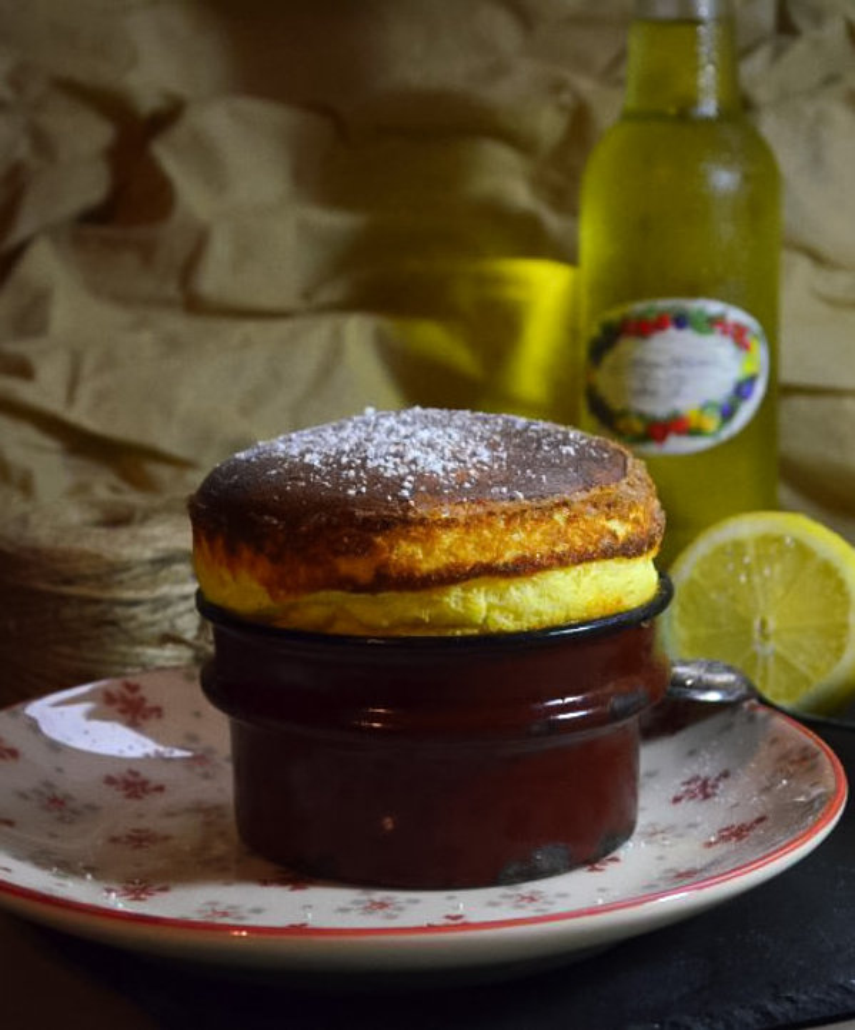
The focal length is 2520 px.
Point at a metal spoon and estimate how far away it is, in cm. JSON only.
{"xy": [710, 682], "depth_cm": 61.5}
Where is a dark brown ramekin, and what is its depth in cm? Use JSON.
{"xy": [438, 746], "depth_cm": 55.3}
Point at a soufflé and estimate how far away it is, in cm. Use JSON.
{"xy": [434, 644], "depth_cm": 54.6}
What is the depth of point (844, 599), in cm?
72.4
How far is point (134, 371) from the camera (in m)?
0.879
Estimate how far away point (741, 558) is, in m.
0.738
